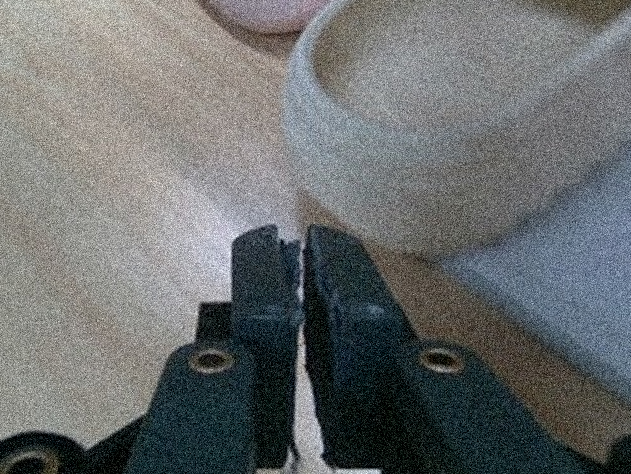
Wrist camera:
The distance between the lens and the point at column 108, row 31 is 27.7 cm.
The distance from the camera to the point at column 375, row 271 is 8.8 cm.
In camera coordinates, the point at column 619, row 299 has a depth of 17.8 cm.
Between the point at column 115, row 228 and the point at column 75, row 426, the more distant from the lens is the point at column 115, row 228.
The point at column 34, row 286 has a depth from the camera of 19.9 cm.
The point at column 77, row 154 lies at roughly 23.4 cm from the camera.
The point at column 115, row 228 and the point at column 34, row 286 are 3.8 cm apart.
